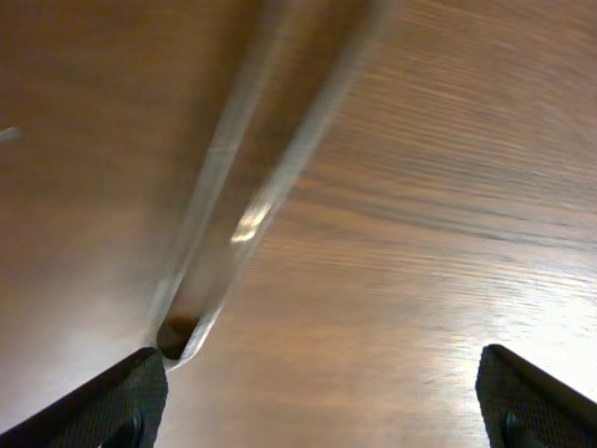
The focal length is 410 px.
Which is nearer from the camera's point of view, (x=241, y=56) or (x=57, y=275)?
(x=241, y=56)

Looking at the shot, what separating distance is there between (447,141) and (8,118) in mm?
185

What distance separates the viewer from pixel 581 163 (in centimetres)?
17.5

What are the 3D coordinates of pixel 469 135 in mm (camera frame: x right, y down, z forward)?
(75, -39, 172)

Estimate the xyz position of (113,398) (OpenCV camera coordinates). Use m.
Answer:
(-0.033, 0.032, 0.075)

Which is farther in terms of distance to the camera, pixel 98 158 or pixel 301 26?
pixel 98 158

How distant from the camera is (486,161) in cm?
17.6

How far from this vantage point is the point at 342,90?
0.547ft

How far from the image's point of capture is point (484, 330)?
0.207 metres

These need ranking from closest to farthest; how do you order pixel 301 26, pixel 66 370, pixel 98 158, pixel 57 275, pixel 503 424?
pixel 503 424 → pixel 301 26 → pixel 98 158 → pixel 57 275 → pixel 66 370

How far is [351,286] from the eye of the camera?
0.199 metres

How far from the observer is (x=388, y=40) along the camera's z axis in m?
0.160

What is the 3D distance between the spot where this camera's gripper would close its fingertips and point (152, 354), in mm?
38

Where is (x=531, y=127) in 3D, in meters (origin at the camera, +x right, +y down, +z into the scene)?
(0.103, -0.042, 0.170)

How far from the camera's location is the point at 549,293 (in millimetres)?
199

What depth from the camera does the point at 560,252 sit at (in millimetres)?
191

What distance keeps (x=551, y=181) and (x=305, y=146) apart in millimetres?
115

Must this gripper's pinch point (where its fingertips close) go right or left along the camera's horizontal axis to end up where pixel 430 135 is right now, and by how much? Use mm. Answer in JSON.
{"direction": "right", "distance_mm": 52}

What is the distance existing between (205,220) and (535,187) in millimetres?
153

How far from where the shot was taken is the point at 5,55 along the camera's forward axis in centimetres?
16.5

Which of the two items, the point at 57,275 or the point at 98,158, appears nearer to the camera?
the point at 98,158

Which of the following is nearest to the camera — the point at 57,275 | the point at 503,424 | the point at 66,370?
the point at 503,424

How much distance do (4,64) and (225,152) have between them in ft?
0.300

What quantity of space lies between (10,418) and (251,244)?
174mm

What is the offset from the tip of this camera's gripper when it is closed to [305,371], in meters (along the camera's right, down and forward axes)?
(-0.002, 0.046, 0.123)

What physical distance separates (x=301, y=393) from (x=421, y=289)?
8.9 centimetres

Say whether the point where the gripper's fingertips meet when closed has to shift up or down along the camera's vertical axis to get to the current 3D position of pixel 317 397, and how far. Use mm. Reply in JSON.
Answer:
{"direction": "down", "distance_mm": 63}
